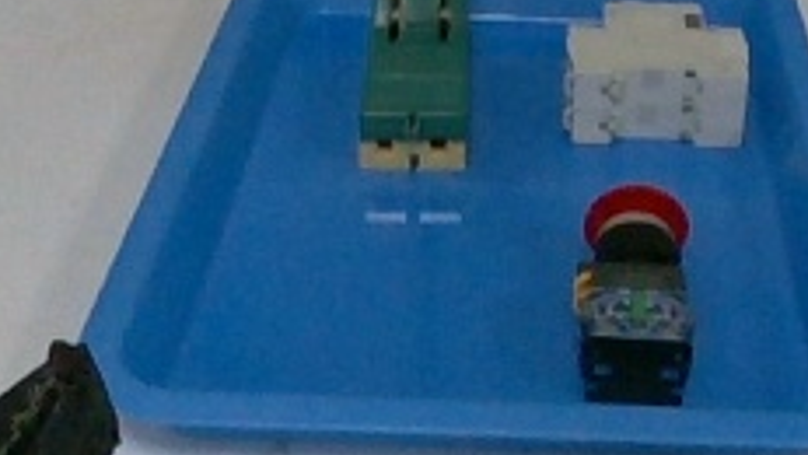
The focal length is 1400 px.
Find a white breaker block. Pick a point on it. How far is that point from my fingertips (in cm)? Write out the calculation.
Where the fingertips would meet: pixel (649, 371), depth ≈ 10.2 cm
White breaker block: pixel (655, 71), depth ≈ 59.0 cm
Forward = object depth - fingertip depth = 59.0 - 10.2 = 48.8 cm
Right of the fingertips ≈ 4.5 cm
Down from the fingertips ≈ -2.4 cm
Total distance = sqrt(forward^2 + right^2 + down^2) = sqrt(48.8^2 + 4.5^2 + (-2.4)^2) = 49.1 cm
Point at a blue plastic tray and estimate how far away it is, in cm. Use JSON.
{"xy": [292, 292], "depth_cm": 51.7}
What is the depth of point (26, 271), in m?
0.525
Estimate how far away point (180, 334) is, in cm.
48.9
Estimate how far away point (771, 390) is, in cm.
47.6
